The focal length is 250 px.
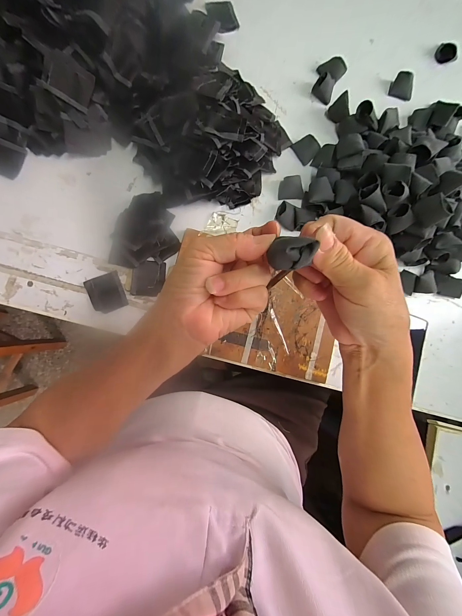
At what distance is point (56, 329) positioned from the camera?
3.499ft

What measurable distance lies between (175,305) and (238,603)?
184 millimetres

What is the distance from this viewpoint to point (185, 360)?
197 millimetres

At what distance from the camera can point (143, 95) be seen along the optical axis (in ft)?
1.182

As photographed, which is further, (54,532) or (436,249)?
(436,249)

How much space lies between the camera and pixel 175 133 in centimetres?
34.5

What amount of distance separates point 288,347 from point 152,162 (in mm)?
347

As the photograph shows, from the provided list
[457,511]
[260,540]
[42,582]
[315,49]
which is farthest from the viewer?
[315,49]

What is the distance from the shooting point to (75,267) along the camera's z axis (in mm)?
366

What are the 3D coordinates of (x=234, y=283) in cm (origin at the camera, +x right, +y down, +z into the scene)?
(0.2, -1.7, 17.2)

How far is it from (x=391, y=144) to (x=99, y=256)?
494mm

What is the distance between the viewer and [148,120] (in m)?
0.357

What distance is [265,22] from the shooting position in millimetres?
462

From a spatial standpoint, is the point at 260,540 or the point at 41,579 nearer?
the point at 41,579

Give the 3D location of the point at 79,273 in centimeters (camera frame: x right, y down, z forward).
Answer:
(-22.3, -5.1, 36.6)

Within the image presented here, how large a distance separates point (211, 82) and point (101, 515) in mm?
502

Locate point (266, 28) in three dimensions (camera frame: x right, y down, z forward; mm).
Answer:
(66, -517, 462)

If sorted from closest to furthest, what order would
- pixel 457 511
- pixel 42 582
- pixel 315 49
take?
pixel 42 582
pixel 457 511
pixel 315 49

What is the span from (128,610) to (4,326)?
1.275 metres

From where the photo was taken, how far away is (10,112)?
0.352 meters

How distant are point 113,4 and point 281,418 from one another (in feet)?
2.115

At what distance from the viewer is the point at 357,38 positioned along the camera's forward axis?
48.1 cm

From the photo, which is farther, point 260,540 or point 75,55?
point 75,55
